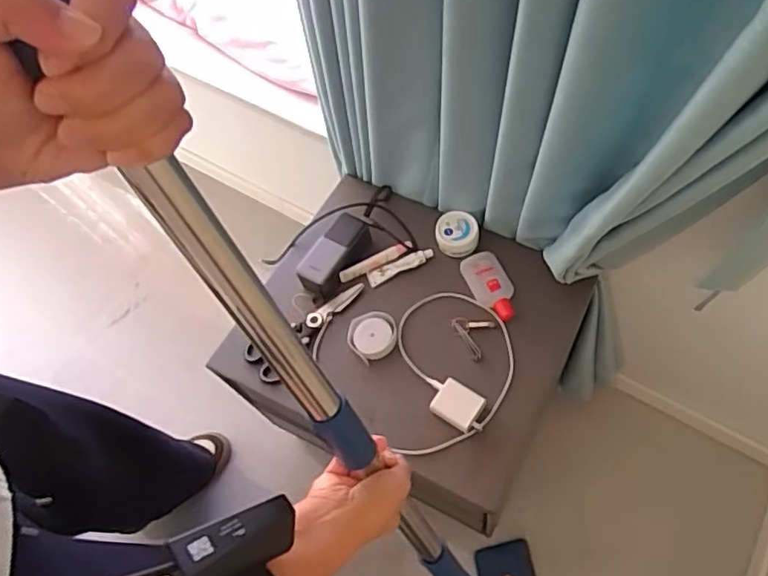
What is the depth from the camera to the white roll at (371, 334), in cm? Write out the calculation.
Edges: (372, 311), (371, 363)
Actual size parallel to the image plane ≈ 7.8 cm
Size in pixels = sqrt((372 - 371)^2 + (363 - 311)^2) = 52 px
Focal length ≈ 590 px
Depth = focal length * actual size / size in pixels = 590 * 7.8 / 52 = 88.5 cm
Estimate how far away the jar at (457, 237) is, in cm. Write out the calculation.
Edges: (457, 210), (457, 258)
Actual size parallel to the image plane ≈ 7.7 cm
Size in pixels = 258 - 210 = 48 px
Depth = focal length * actual size / size in pixels = 590 * 7.7 / 48 = 94.6 cm
